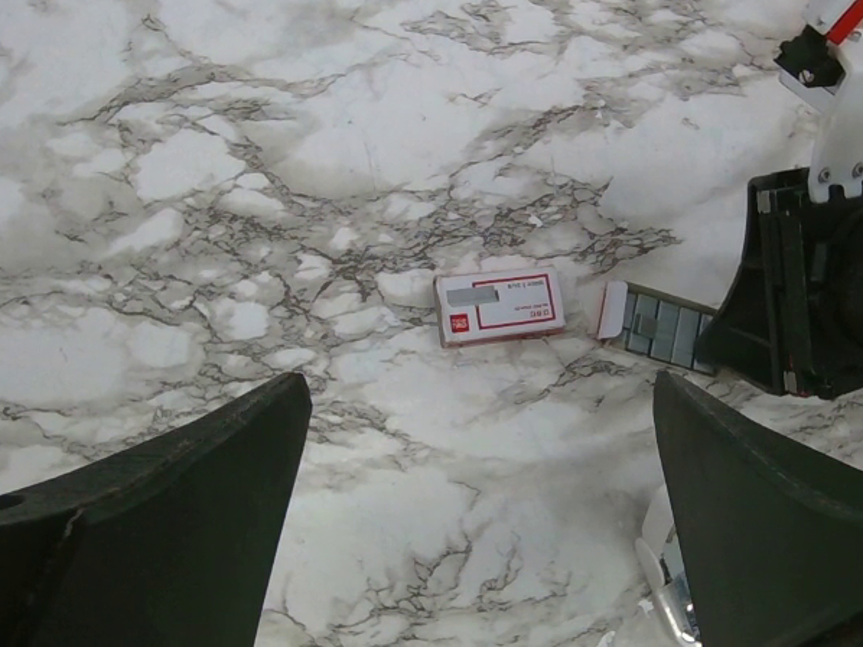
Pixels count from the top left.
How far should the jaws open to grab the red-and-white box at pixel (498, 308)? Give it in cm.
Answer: approximately 3.6 centimeters
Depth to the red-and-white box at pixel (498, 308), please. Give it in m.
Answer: approximately 0.342 meters
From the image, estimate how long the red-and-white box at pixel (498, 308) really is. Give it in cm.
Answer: approximately 6.8 centimeters
